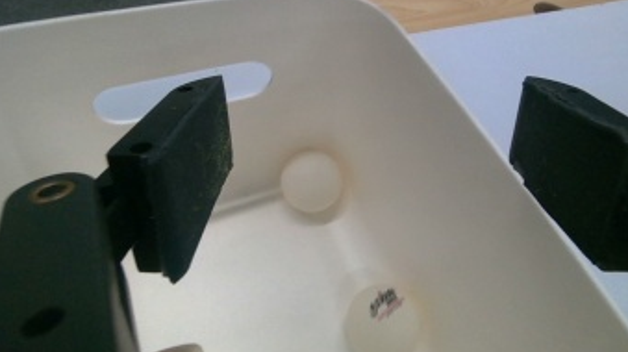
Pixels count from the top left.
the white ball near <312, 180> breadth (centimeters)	4.1
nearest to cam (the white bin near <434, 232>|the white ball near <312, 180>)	white bin
